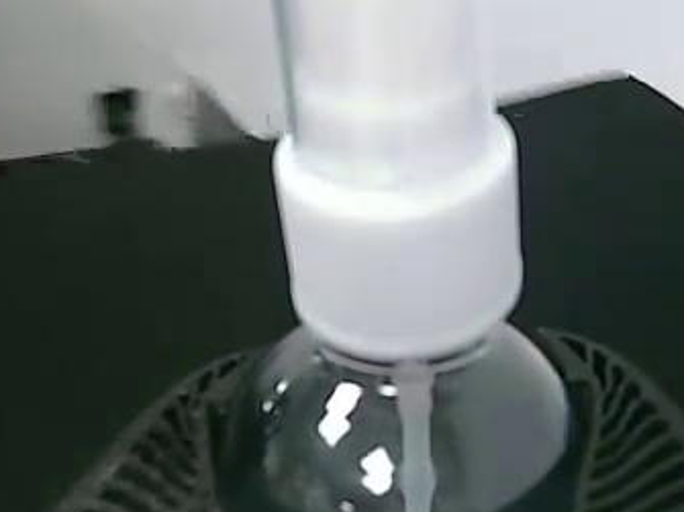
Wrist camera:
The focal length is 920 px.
Order the spot at pixel 162,459 and the spot at pixel 33,215 by distance to the camera: which is closest? Format: JSON
=> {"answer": "spot at pixel 162,459"}
Quick one: depth of the spot at pixel 31,198? (Unit: centimeters) Format: JSON
=> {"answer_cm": 36}
Report the depth value at the spot at pixel 217,205. (Unit: centimeters) Format: JSON
=> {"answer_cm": 36}
what depth is the spot at pixel 258,184 at
(Unit: centimeters) Format: JSON
=> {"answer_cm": 38}
How far is the spot at pixel 33,215 to the spot at pixel 31,198? (Unit: centimeters) Format: JSON
=> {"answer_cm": 1}
what is distance of the spot at pixel 78,184 to the camera
(Unit: centimeters) Format: JSON
=> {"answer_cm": 37}
What's the distance to the spot at pixel 627,256 from the camera position? (Unit: centimeters) Format: JSON
=> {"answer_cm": 36}
